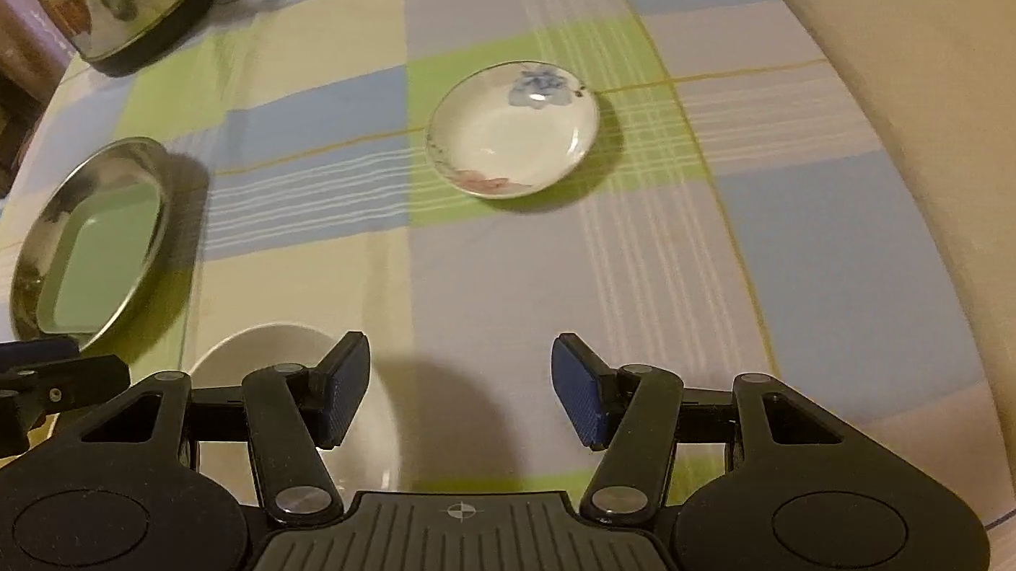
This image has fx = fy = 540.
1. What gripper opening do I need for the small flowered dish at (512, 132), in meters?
0.10 m.
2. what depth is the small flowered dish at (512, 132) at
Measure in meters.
0.32 m.
